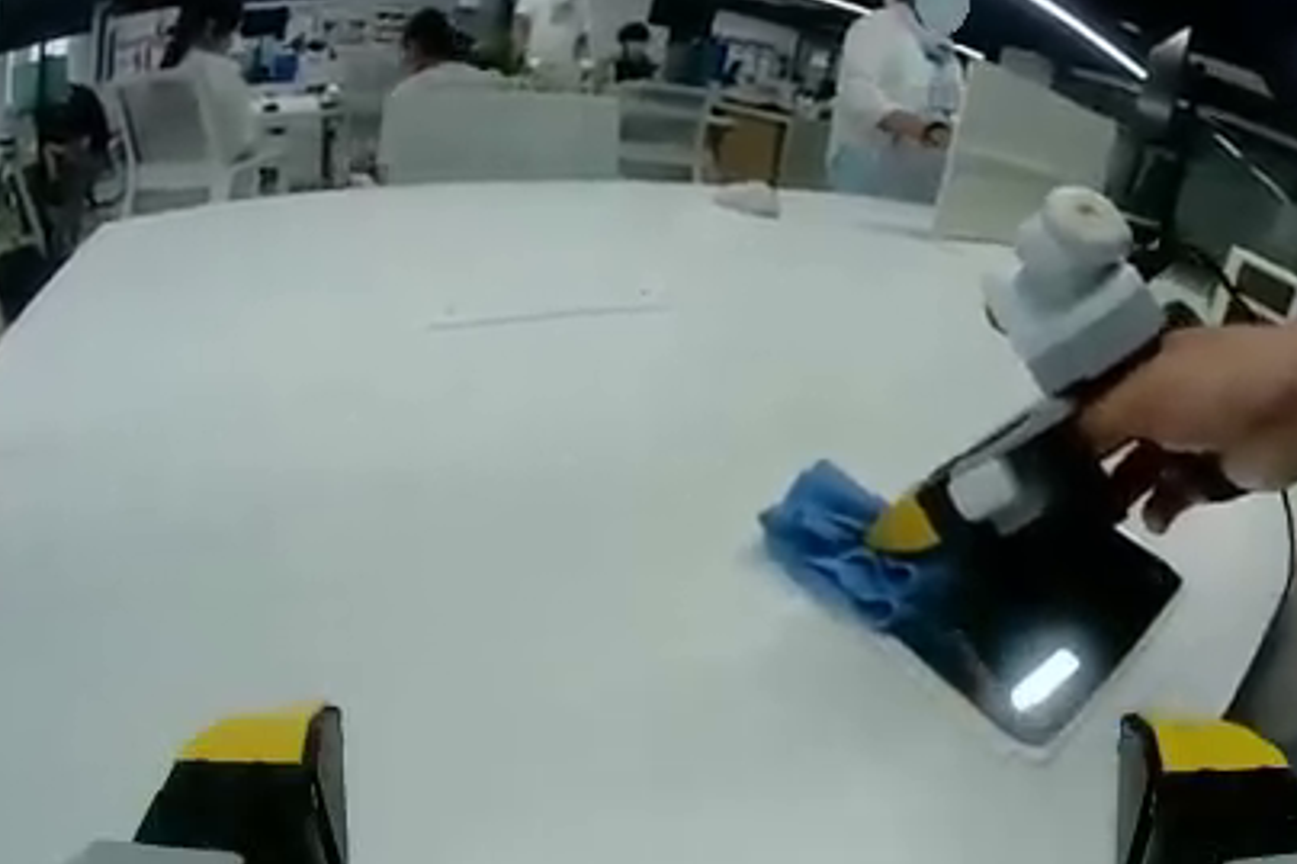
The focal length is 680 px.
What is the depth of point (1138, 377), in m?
0.24
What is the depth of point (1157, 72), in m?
1.84
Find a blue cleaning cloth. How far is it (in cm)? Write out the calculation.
Location: (820, 521)
Opposite edges: (789, 489), (921, 621)
Size in pixels = √((921 − 789)² + (621 − 489)²) = 187 px
Real size ≈ 10.1 cm
Distance = focal length × real size / size in pixels = 680 × 10.1 / 187 = 36.7 cm
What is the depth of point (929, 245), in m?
1.24
